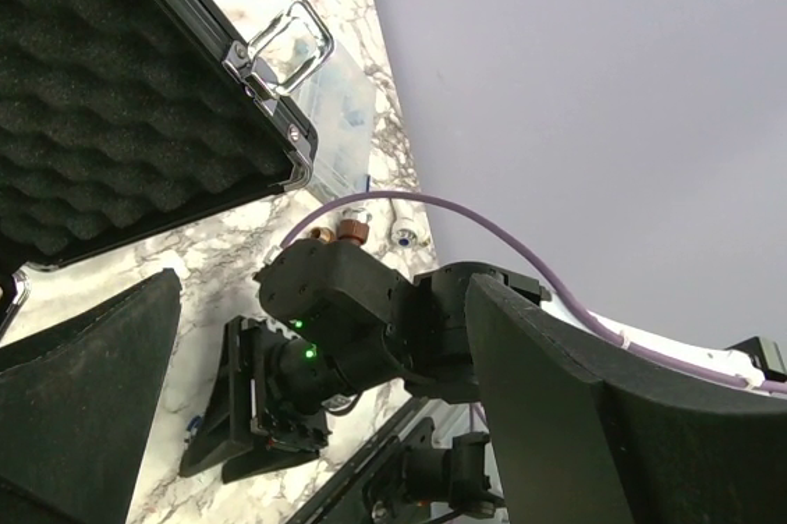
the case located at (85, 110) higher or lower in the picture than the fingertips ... higher
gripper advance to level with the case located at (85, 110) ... 11 centimeters
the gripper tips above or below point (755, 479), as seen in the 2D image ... above
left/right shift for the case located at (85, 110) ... 11 centimeters to the left
